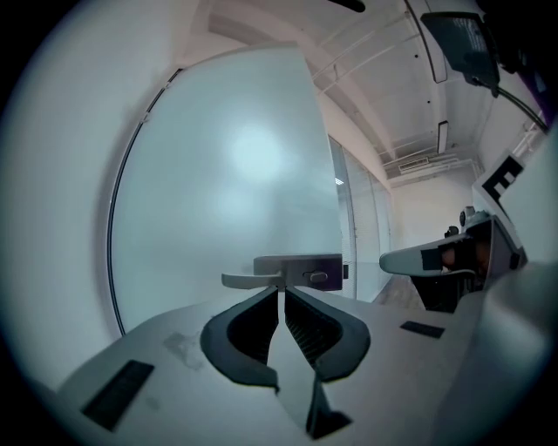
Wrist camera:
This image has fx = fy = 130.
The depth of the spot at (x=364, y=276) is 1.55 m.
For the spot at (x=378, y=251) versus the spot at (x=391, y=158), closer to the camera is the spot at (x=378, y=251).
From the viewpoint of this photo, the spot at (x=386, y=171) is 3.44 m away.
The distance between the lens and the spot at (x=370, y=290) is 1.66 m.
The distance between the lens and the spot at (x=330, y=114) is 1.64 m.
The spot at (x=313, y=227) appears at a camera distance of 0.26 m.
